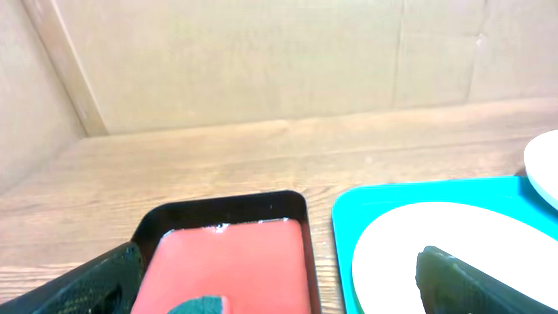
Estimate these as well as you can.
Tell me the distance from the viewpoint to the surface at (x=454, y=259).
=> around 80mm
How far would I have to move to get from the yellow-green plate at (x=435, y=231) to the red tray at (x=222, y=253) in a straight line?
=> around 229mm
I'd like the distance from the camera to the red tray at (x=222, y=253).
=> around 313mm
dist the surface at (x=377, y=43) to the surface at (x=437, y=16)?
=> around 107mm
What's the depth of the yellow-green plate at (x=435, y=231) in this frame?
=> around 296mm
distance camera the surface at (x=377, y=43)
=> around 532mm
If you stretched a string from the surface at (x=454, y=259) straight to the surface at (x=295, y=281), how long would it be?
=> around 213mm
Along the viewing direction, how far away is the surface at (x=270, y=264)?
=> around 291mm
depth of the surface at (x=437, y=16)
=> around 499mm
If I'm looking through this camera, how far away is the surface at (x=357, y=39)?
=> around 533mm
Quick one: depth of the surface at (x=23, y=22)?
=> around 573mm
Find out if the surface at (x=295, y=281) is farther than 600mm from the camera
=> no
